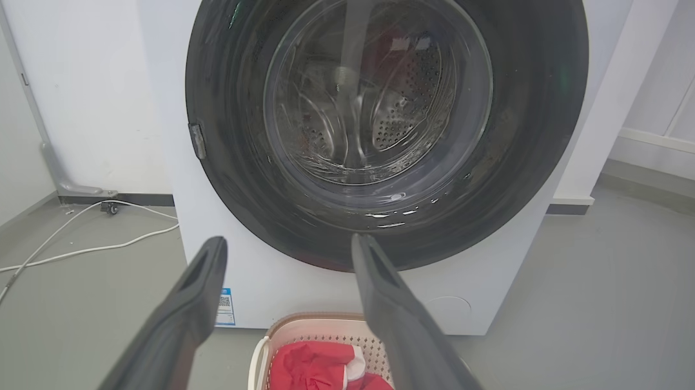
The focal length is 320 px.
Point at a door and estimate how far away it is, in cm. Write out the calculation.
Location: (525, 129)
Edge pixels: (191, 135), (570, 135)
Size in pixels = 570 − 191 = 379 px
Actual size ≈ 48.3 cm
Distance from the camera = focal length × actual size ÷ size in pixels = 320 × 48.3 ÷ 379 = 40.8 cm
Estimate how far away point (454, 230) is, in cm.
46.4
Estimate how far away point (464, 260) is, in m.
0.56
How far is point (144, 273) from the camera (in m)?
0.88
